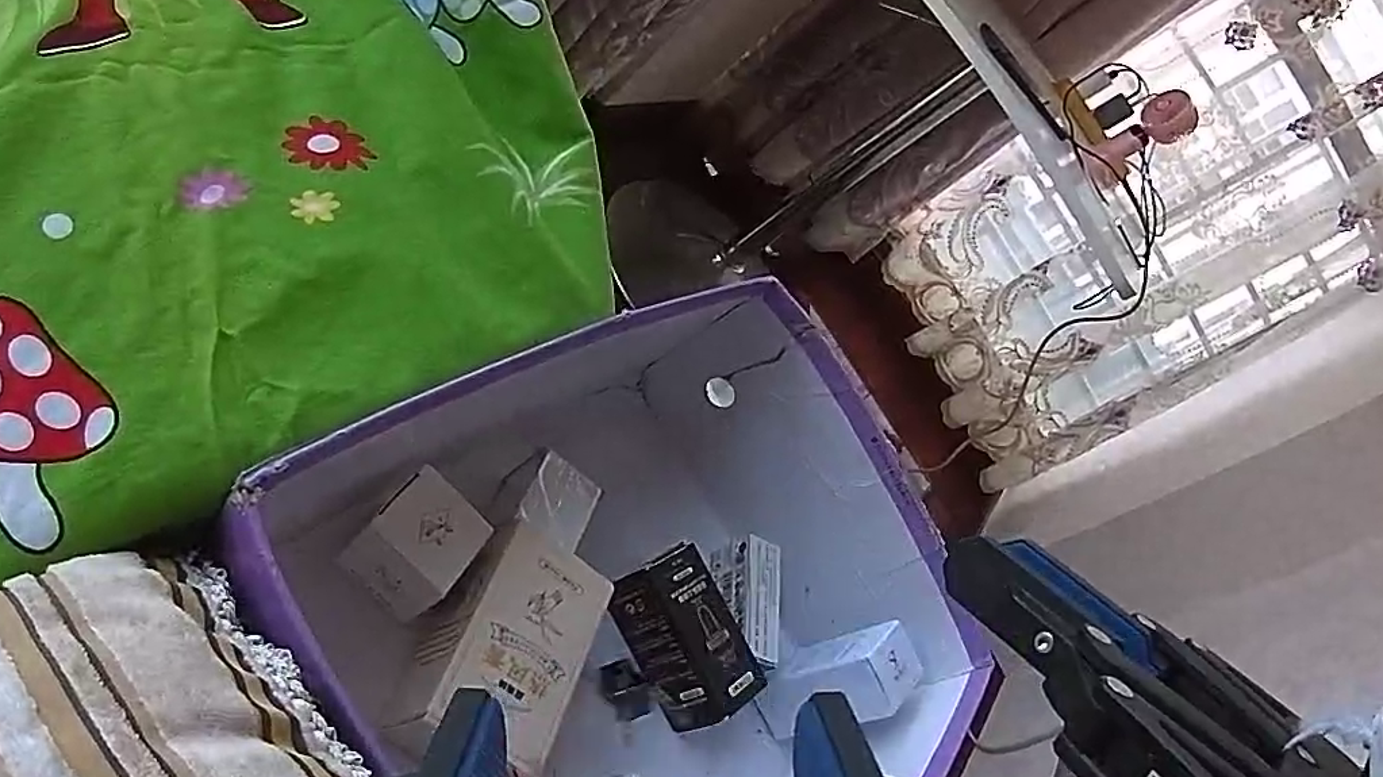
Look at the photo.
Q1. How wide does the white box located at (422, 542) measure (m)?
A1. approx. 0.052 m

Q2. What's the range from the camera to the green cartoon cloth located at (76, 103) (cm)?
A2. approx. 20.7 cm

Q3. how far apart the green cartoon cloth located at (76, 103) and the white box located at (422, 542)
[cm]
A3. approx. 20.8 cm

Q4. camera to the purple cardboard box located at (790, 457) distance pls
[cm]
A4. approx. 45.2 cm

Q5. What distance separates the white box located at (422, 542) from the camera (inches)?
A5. approx. 12.2 in

